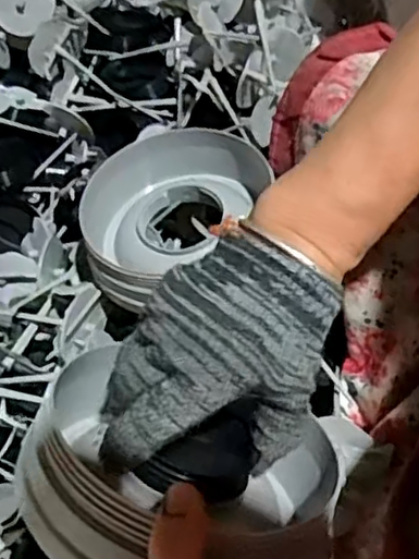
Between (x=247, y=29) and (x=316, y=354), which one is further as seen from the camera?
(x=247, y=29)

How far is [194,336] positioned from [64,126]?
45.9 cm

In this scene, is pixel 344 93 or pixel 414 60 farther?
pixel 344 93

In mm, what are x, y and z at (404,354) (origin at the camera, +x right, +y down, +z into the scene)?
(138, 53, 497)

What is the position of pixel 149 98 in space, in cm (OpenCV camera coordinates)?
(-6.1, -18.4, 71.7)

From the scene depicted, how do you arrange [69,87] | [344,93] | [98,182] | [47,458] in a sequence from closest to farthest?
[47,458], [344,93], [98,182], [69,87]

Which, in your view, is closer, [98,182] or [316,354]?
[316,354]

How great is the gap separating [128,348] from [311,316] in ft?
0.302

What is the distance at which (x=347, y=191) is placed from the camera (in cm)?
33.1

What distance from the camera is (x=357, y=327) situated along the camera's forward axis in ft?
1.727

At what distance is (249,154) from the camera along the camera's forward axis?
1.910 feet

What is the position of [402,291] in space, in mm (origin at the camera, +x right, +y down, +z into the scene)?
(139, 9, 509)

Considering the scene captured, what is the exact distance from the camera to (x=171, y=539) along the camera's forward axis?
269 millimetres

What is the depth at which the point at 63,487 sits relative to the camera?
1.003ft

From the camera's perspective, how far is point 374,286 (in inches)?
20.10

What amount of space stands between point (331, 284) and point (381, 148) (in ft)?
0.222

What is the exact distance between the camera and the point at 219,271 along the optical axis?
0.341 meters

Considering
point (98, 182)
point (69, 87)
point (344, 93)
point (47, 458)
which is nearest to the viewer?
point (47, 458)

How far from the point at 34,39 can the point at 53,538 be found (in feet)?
1.925

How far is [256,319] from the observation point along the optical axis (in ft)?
1.053

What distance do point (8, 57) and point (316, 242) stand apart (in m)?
0.533

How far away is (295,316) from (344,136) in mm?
89

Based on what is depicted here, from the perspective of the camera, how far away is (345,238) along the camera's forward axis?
336mm
